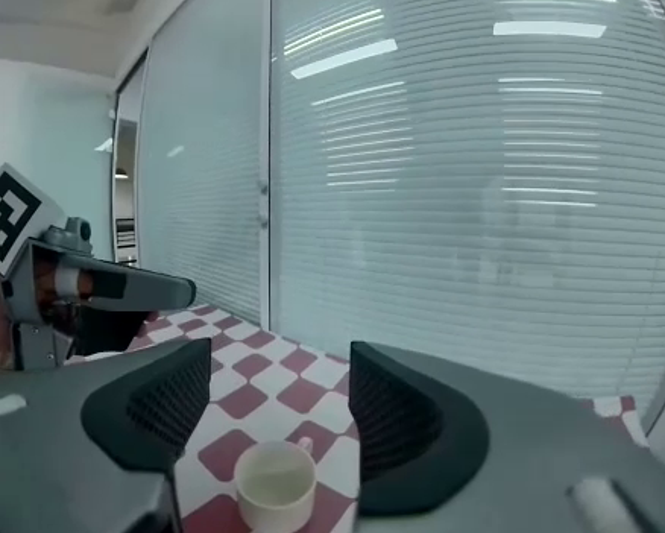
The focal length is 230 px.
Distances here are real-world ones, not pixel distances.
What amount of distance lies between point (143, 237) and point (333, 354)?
1.28 m

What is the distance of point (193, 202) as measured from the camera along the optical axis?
2.537 feet

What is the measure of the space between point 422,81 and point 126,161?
2.67 m

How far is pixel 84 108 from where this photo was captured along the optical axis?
1.02 m

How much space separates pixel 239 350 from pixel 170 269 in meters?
0.70

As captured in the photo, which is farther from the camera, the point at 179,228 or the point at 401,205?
the point at 179,228

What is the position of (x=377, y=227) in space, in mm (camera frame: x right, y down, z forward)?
(99, -84, 501)

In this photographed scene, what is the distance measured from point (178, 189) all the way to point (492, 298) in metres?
1.12

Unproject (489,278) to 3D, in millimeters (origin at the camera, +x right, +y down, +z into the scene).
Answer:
(303, 29, 421)

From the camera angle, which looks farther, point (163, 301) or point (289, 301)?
point (289, 301)

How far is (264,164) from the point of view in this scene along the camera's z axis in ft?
1.89

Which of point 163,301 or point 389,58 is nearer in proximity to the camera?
point 163,301

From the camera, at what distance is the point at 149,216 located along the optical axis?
99.7 cm

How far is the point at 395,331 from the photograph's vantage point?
52.2 cm

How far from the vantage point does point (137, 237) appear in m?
1.12

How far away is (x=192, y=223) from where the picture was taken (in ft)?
2.62

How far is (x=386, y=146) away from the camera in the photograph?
0.46 meters

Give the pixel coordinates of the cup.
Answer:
[275,483]
